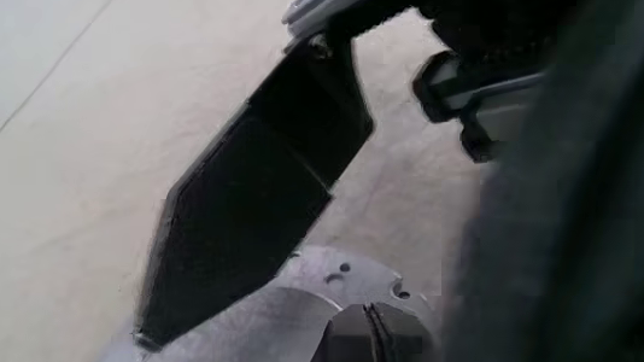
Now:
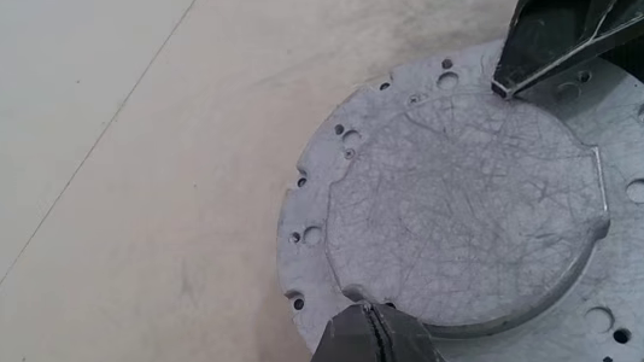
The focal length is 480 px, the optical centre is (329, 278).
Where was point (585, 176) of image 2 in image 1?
out of view
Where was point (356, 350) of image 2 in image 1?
on the gripper
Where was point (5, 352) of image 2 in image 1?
out of view
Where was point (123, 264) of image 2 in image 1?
out of view
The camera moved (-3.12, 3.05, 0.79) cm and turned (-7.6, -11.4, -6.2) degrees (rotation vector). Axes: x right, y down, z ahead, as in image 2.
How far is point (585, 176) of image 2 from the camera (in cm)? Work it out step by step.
Same point in image 1: out of view, so can't triangulate
Depth by eye ≈ 10.6 cm
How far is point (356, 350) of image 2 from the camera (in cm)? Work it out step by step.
Same point in image 1: it moves with the camera, so can't triangulate
Depth by eye ≈ 7.5 cm
